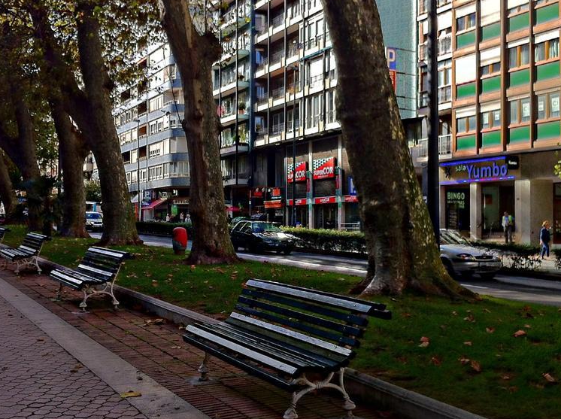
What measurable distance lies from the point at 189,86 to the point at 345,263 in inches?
442

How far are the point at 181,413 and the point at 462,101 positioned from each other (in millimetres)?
36081

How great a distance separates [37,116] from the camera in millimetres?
38100

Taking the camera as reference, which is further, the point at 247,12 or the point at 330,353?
the point at 247,12

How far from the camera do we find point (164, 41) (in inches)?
1055

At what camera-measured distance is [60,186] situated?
3969 centimetres

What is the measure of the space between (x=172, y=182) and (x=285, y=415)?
2742 inches

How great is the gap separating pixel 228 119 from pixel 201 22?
44.7m

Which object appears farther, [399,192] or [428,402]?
[399,192]

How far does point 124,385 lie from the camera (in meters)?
6.36

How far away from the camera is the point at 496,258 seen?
20.0m

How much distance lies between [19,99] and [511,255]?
69.3 ft

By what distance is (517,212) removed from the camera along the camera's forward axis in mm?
35959

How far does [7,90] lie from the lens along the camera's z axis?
29286 millimetres

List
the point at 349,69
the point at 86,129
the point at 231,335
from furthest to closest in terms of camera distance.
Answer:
1. the point at 86,129
2. the point at 349,69
3. the point at 231,335

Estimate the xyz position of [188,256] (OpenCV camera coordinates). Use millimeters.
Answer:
(-2132, 1079, 17215)

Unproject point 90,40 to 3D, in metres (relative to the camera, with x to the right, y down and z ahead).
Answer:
(-5.78, -5.15, 22.61)

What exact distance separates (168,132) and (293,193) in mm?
28086

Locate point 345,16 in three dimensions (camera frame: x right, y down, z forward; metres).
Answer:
(0.87, -2.59, 9.95)

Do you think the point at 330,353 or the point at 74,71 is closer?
the point at 330,353

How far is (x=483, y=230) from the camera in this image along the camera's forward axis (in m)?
39.1

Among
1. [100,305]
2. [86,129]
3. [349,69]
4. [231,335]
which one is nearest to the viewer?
[231,335]

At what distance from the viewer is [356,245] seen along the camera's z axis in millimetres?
28931
